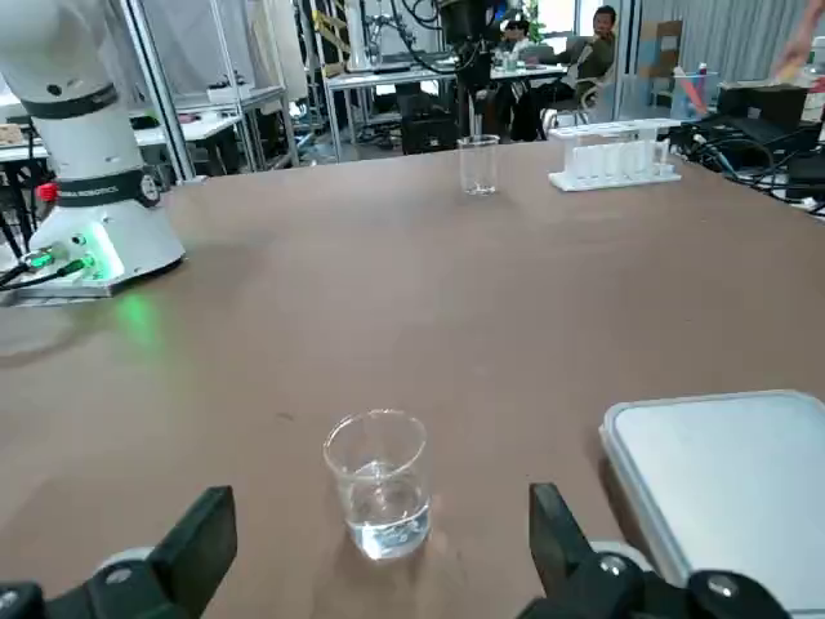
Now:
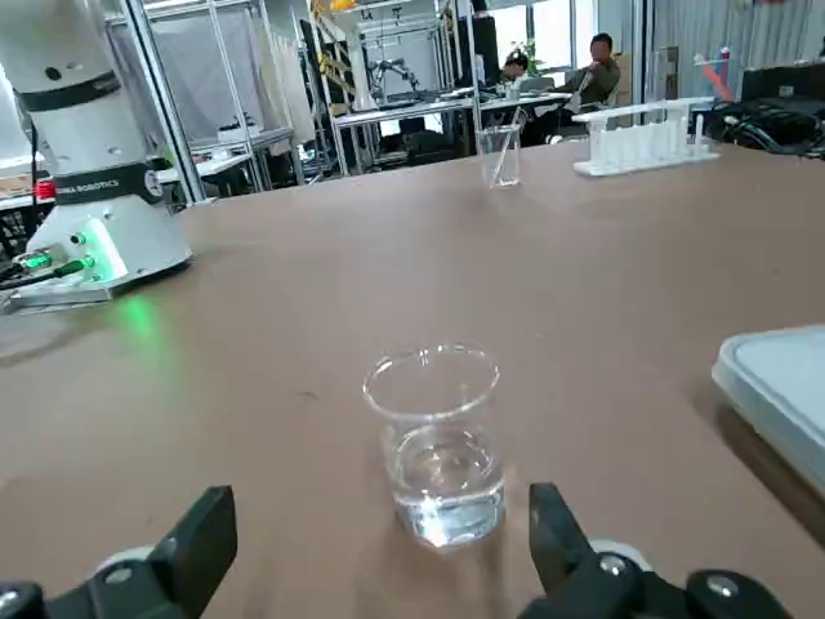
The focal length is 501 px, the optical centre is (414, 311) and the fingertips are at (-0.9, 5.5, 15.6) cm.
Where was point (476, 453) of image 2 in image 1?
[411, 488]
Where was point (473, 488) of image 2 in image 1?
[406, 515]
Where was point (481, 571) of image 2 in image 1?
[406, 581]
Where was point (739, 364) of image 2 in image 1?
[614, 428]
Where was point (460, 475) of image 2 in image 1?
[399, 504]
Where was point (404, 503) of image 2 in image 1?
[352, 526]
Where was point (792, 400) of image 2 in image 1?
[639, 466]
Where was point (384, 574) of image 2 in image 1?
[336, 582]
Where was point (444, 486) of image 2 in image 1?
[384, 513]
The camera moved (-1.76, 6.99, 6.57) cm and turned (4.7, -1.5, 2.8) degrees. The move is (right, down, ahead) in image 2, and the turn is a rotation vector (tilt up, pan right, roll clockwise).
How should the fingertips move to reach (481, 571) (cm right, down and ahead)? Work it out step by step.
Match in image 1: (406, 581)
Lens distortion: small
Without the rotation = (406, 581) rotated by (-4.7, 1.5, -2.8) degrees = (434, 636)
Shift in y = 636 − 571 = 65 px
Pixels from centre = 636 − 311 = 325 px
Depth = (focal length × move down − pixels from centre × move ahead) ÷ shift = (501 × 6.99 − 325 × 6.57) ÷ 65 = (3501.99 − 2135.25) ÷ 65 = 1366.74 ÷ 65 = 21.0 cm
Right of the camera ≈ 2.8 cm
Down from the camera ≈ 11.1 cm
From the fingertips = (right, down, depth) − fingertips = (2.8, 11.1, 21.0) − (-0.9, 5.5, 15.6) = (3.7, 5.6, 5.4) cm
Between the fingers? no
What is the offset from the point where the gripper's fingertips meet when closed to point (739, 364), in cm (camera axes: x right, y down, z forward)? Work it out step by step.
Match in image 1: (614, 428)
Lens distortion: small
Without the rotation = (614, 428) rotated by (-4.7, 1.5, -2.8) degrees = (641, 463)
Shift in y = 463 − 364 = 99 px
Pixels from centre = 463 − 311 = 152 px
Depth = (focal length × move down − pixels from centre × move ahead) ÷ shift = (501 × 6.99 − 152 × 6.57) ÷ 99 = (3501.99 − 998.64) ÷ 99 = 2503.35 ÷ 99 = 25.3 cm
Right of the camera ≈ 16.6 cm
Down from the camera ≈ 2.7 cm
From the fingertips = (right, down, depth) − fingertips = (16.6, 2.7, 25.3) − (-0.9, 5.5, 15.6) = (17.5, -2.8, 9.7) cm
Between the fingers? no
